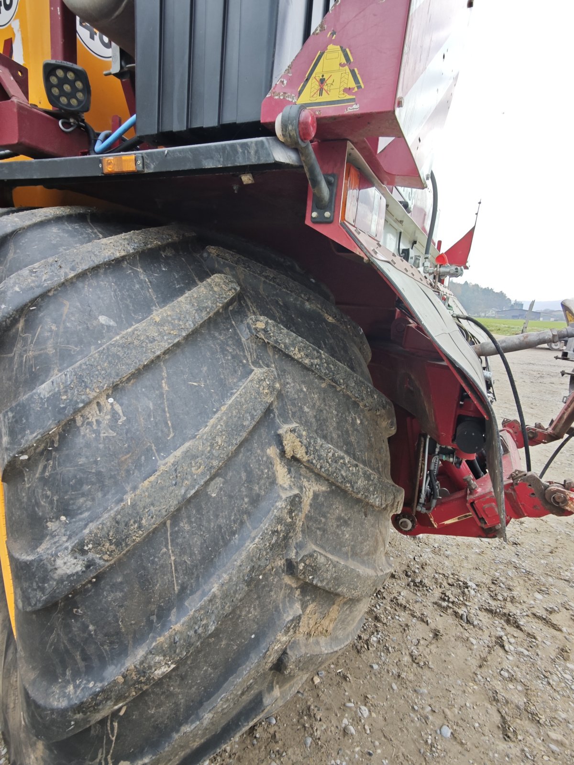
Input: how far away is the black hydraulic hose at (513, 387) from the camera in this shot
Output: 220 cm
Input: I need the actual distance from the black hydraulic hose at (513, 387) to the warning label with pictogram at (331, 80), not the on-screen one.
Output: 143 cm
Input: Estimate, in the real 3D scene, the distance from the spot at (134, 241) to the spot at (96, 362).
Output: 34 cm
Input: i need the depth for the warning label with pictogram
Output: 121 cm
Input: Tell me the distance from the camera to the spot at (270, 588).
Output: 124 cm
